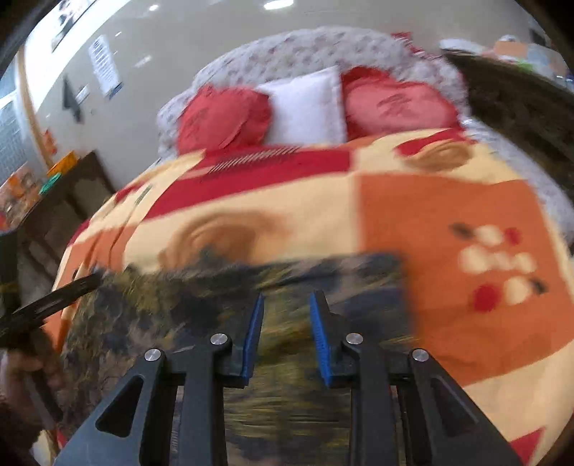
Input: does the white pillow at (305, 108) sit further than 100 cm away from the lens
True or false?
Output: false
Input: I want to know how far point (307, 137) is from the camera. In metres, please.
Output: Its depth is about 0.578 m.
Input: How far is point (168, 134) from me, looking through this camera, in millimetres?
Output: Depth: 771 mm.
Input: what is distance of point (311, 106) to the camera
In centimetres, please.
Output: 56.6 cm.
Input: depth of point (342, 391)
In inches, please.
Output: Point (342, 391) sits about 4.4 in away.
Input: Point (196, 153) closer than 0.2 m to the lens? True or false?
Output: false
